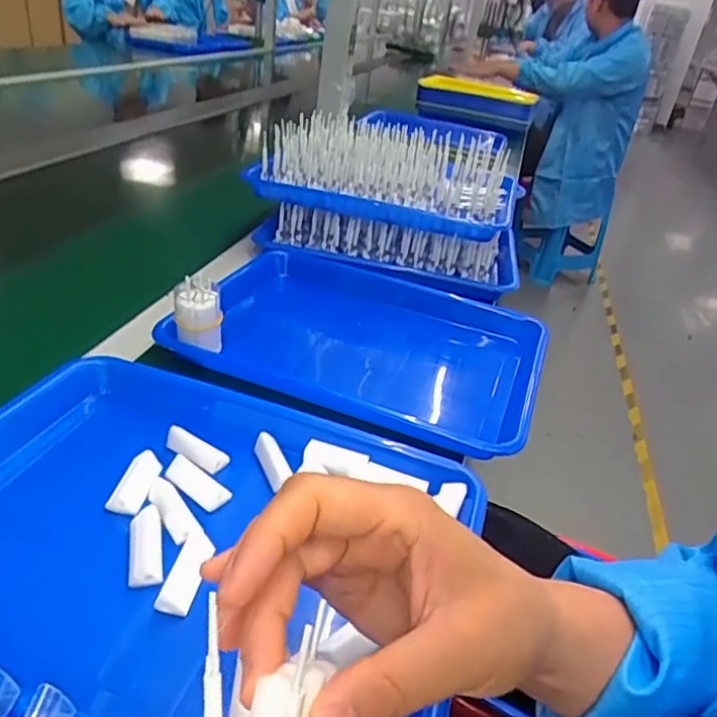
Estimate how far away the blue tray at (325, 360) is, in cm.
60.1
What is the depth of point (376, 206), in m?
0.748
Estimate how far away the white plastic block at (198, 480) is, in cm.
40.0
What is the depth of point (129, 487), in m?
0.389
